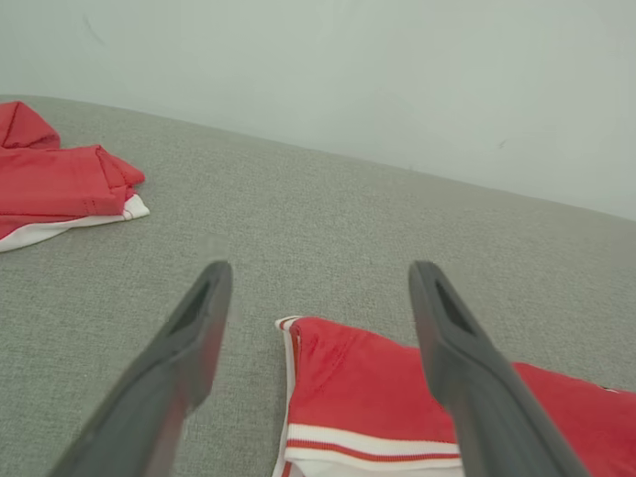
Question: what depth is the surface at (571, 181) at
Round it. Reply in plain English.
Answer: From where the picture was taken, the surface at (571, 181) is about 27 in away.

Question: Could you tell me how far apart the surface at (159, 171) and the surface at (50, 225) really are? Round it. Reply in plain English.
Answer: The 3D distance between the surface at (159, 171) and the surface at (50, 225) comes to 4 in.

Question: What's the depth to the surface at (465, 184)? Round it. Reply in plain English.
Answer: The depth of the surface at (465, 184) is 19 in.

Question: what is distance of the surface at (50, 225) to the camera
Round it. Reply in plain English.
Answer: Relative to the camera, the surface at (50, 225) sits at a depth of 10 in.

